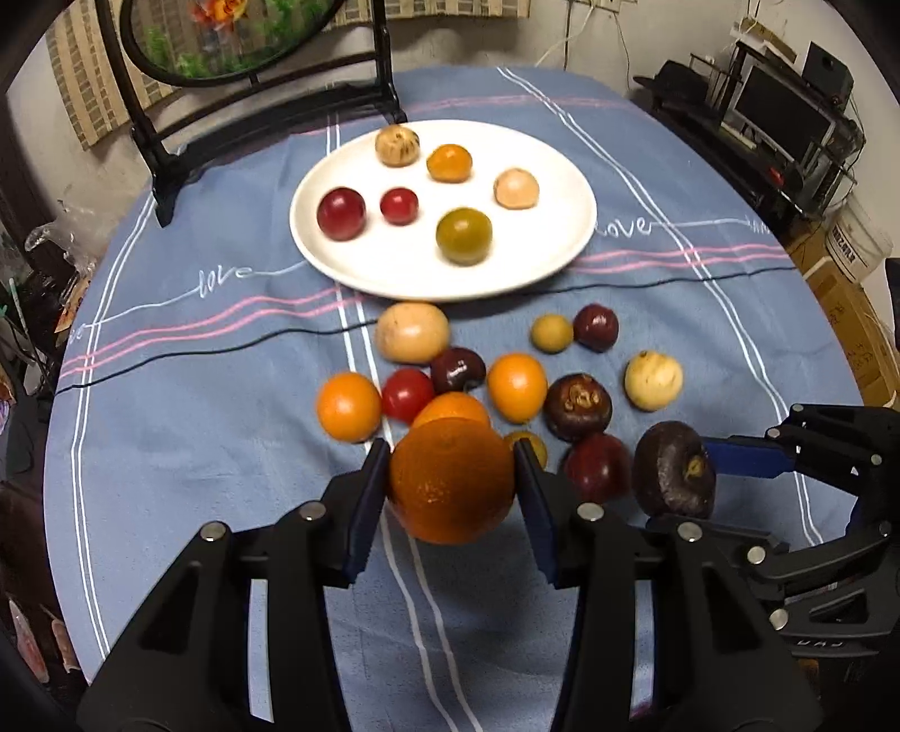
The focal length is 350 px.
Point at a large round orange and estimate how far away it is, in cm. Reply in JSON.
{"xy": [451, 479], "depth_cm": 9.8}
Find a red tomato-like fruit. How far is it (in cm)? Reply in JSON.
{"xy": [405, 394], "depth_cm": 18.2}
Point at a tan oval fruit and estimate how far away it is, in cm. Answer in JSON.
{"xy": [412, 333], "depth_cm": 19.7}
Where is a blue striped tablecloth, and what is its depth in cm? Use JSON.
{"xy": [197, 427], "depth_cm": 19.1}
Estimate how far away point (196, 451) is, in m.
0.183
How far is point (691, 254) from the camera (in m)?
0.261
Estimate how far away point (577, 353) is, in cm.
22.1
